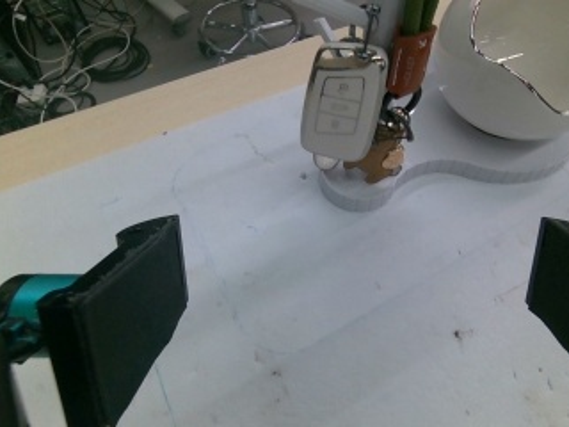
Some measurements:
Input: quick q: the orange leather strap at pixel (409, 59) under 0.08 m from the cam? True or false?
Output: False.
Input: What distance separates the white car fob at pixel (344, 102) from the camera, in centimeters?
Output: 19.7 cm.
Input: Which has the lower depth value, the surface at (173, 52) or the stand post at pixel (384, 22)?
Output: The stand post at pixel (384, 22).
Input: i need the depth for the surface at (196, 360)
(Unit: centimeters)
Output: 23.4 cm.
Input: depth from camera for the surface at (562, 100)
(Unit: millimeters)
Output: 293 mm.
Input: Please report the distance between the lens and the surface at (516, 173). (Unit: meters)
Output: 0.283 m.
